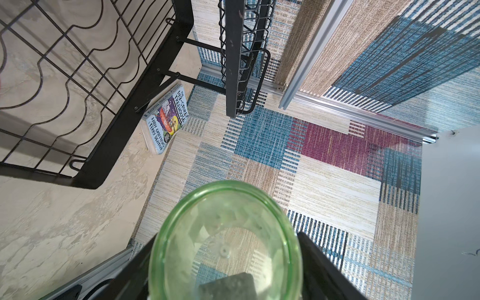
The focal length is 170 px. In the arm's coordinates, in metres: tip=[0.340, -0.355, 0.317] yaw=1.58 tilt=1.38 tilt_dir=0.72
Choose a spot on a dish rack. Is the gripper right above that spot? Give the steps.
Dish rack: at (75, 105)
Where the gripper would land: left of the picture
Gap right in the picture ≈ 0.074 m
Gap up in the picture ≈ -0.138 m
Picture right, in the arm's axes = (cos(yaw), sin(yaw)) = (cos(1.58), sin(1.58)) = (-0.009, 1.000)
Picture up, in the arm's axes = (-sin(yaw), cos(yaw)) = (-1.000, -0.009)
Move = gap right * picture right + gap up * picture up = 0.074 * (-0.009, 1.000) + (-0.138) * (-1.000, -0.009) = (0.137, 0.075) m
Target = tip + move = (0.340, -0.355) + (0.137, 0.075) = (0.477, -0.280) m
Distance to move = sqrt(0.137^2 + 0.075^2) = 0.156 m
Lined up (within 0.02 m)? 0.156 >= 0.02, so no
